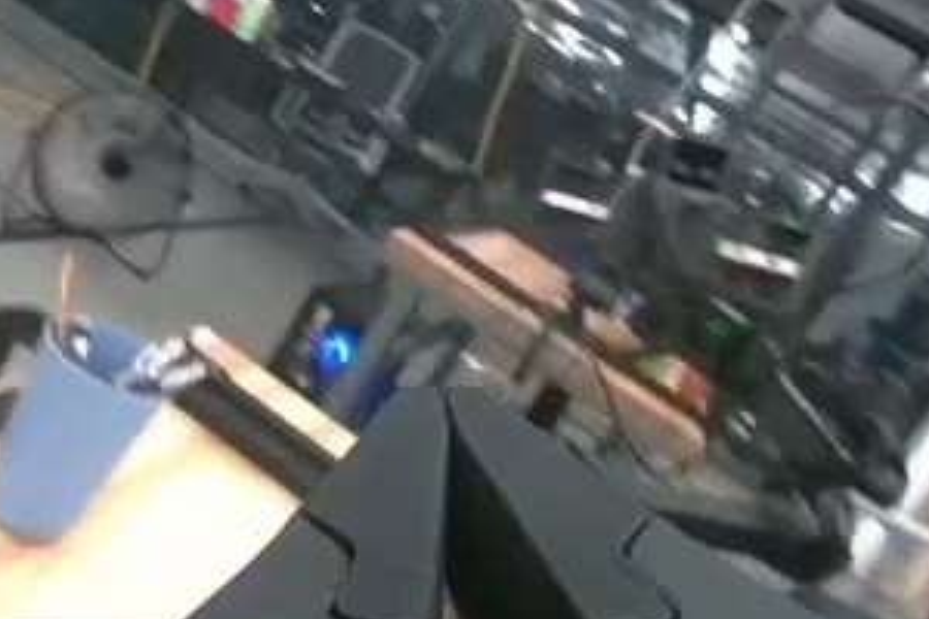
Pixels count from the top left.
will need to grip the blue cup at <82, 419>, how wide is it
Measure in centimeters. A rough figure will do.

The blue cup at <82, 419> is approximately 7 cm in width.

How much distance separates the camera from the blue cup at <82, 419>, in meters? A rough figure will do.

The z-distance from the camera to the blue cup at <82, 419> is 0.57 m.

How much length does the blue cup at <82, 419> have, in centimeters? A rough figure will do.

At its longest, the blue cup at <82, 419> measures roughly 14 cm.

